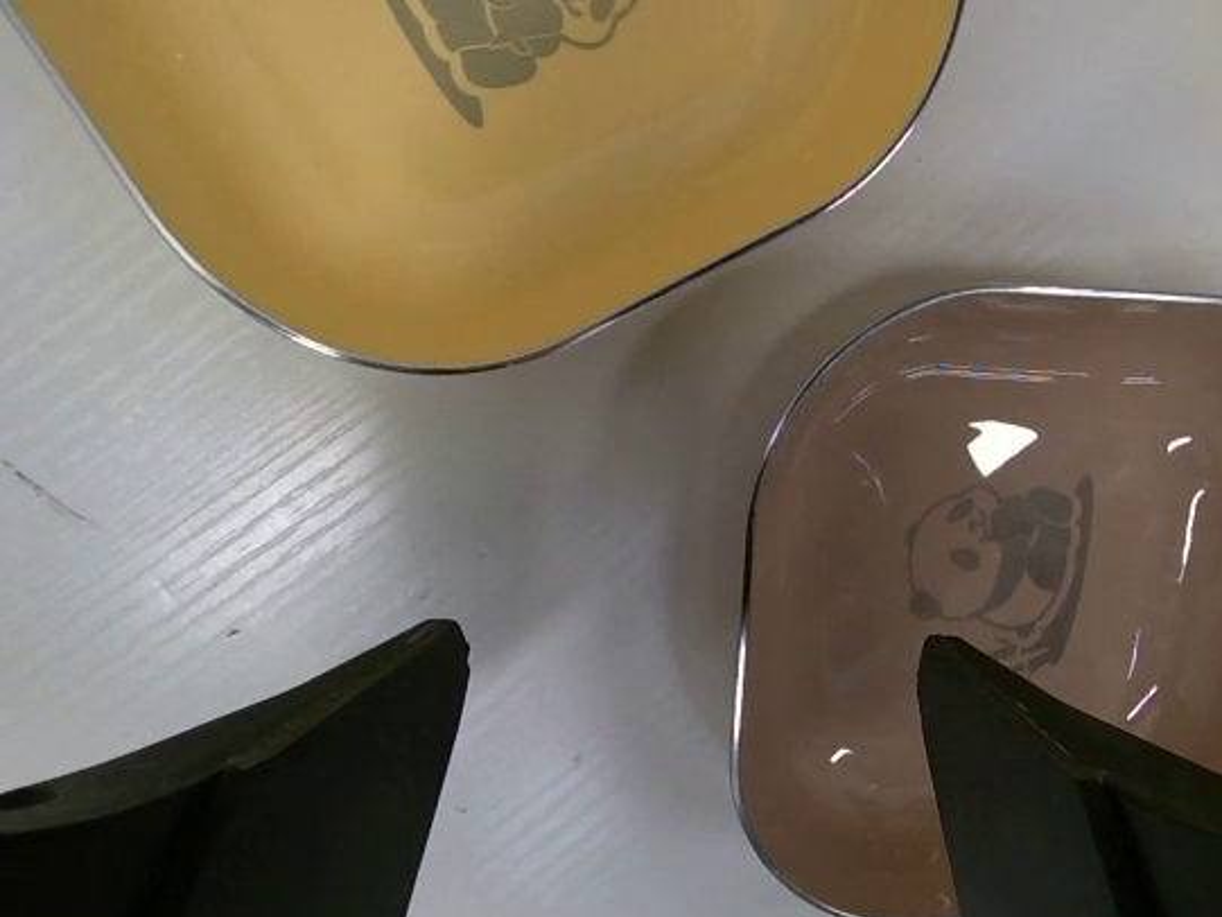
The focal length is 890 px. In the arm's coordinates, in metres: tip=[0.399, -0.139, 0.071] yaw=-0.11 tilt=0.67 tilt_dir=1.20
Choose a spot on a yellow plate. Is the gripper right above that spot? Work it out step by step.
Yellow plate: at (423, 181)
Spot straight below the gripper: (649, 565)
Gap right in the image ~ -0.043 m
Gap up in the image ~ 0.080 m
Image right, in the arm's axes = (cos(yaw), sin(yaw)) = (cos(-0.11), sin(-0.11)) = (0.994, -0.110)
Image up, in the arm's axes = (-sin(yaw), cos(yaw)) = (0.110, 0.994)
Move = gap right * image right + gap up * image up = -0.043 * (0.994, -0.110) + 0.080 * (0.110, 0.994) = (-0.034, 0.084) m
New position = tip + move = (0.399, -0.139) + (-0.034, 0.084) = (0.365, -0.055) m
Length of the move = sqrt((-0.034)**2 + 0.084**2) = 0.091 m
Lined up (within 0.02 m)? 0.091 >= 0.02, so no
